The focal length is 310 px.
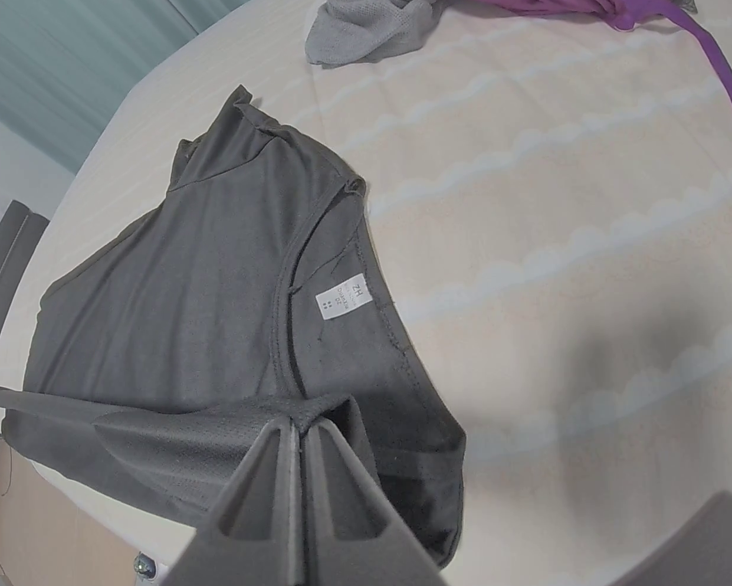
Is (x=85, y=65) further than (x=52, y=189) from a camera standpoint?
No

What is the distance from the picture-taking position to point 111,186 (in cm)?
43.3

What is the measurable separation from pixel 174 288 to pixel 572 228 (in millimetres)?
297

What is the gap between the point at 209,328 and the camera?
0.687 ft

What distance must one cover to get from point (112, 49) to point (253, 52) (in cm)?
156.6

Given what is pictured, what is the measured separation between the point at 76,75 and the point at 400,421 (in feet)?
7.73

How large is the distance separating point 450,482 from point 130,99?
140.2 cm

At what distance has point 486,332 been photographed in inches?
6.17

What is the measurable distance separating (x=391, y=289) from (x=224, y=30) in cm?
97.6

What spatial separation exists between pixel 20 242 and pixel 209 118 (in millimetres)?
2168

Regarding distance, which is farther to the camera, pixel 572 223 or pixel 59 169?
pixel 59 169

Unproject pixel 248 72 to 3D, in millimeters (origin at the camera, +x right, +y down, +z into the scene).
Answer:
(-171, -348, 383)

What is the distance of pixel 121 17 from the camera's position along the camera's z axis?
843 millimetres

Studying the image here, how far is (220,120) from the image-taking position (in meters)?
0.30

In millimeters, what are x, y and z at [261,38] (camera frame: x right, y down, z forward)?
(-174, -480, 439)

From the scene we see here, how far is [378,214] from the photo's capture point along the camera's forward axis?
205 millimetres

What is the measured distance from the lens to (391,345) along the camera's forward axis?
16.8 cm

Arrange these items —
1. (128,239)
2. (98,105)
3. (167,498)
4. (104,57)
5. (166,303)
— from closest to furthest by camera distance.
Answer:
1. (167,498)
2. (166,303)
3. (128,239)
4. (104,57)
5. (98,105)

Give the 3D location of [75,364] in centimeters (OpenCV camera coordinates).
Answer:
(-32.9, 9.5, 25.2)

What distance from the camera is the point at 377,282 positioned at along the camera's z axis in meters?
0.18

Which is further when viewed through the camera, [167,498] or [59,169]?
[59,169]

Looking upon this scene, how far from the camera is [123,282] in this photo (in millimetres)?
272

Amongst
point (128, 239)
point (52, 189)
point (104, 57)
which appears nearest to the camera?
point (128, 239)
